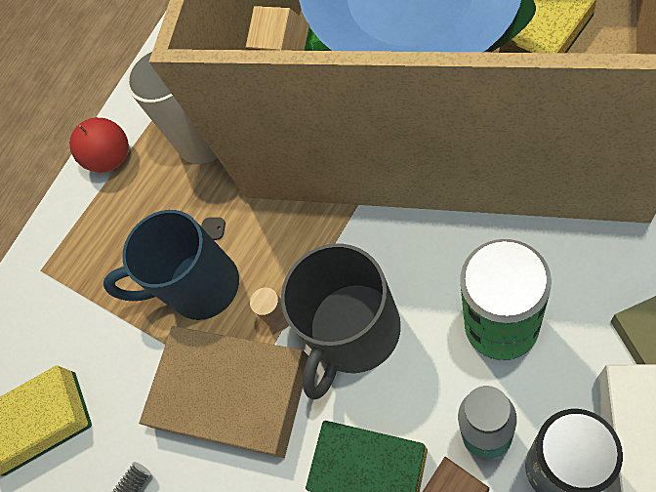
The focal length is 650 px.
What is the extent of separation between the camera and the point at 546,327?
571 mm

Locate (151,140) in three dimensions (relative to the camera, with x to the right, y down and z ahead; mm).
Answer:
(-200, -121, 752)

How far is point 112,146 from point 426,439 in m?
0.443

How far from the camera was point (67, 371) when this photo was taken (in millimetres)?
641

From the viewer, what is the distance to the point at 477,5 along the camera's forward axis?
55.8 cm

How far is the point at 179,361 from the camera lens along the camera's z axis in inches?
23.69

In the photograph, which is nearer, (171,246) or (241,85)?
(241,85)

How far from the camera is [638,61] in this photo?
40.6 centimetres

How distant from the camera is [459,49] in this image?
535mm

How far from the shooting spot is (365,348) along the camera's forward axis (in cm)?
53.4

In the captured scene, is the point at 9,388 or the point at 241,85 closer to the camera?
the point at 241,85

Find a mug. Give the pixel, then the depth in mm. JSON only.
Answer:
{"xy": [339, 310], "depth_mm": 616}

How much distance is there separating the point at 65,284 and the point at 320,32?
0.379 metres

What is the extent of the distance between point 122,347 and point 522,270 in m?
0.401

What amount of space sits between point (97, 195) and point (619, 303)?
55.3cm

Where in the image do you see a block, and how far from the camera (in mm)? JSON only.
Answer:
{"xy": [653, 334], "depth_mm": 528}

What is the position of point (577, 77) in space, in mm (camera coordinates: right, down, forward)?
(165, -111, 423)

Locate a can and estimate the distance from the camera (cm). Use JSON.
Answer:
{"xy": [504, 298], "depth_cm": 46.6}

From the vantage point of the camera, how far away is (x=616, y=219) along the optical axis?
1.937 feet
